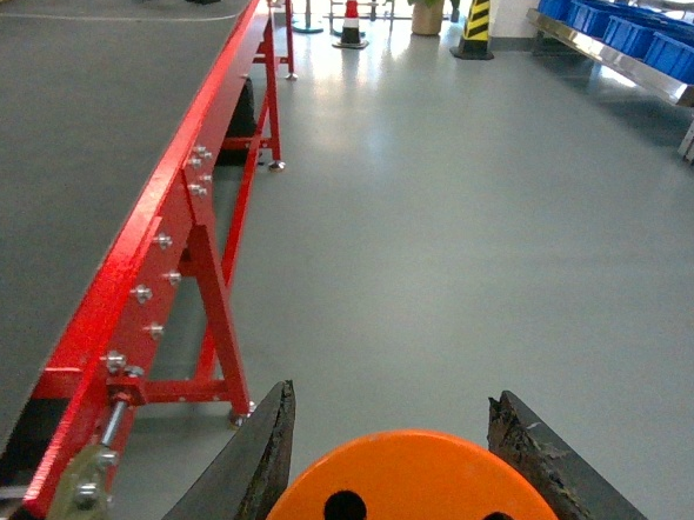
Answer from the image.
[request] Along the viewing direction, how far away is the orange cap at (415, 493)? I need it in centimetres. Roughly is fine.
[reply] 6 centimetres, roughly.
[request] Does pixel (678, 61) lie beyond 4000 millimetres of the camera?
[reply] no
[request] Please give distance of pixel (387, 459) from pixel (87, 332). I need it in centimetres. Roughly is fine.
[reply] I get 40 centimetres.
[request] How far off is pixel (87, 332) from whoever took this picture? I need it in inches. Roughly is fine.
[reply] Close to 16 inches.
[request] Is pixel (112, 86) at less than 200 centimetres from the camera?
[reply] yes
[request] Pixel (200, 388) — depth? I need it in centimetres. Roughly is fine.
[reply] It's 113 centimetres away.
